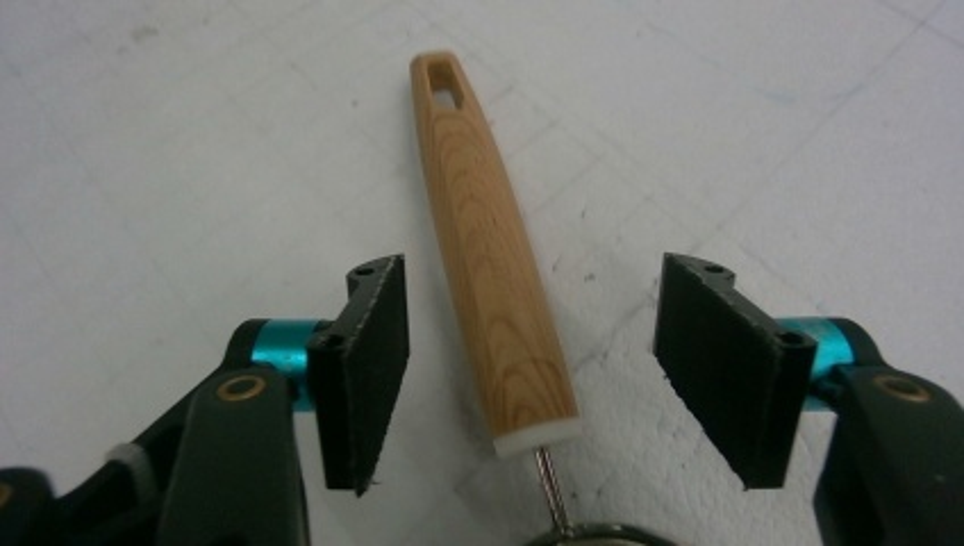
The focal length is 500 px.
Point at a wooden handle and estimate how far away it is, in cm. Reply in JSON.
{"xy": [510, 335], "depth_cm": 11.4}
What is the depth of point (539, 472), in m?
0.117
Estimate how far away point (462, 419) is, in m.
0.122
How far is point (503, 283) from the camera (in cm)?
12.0
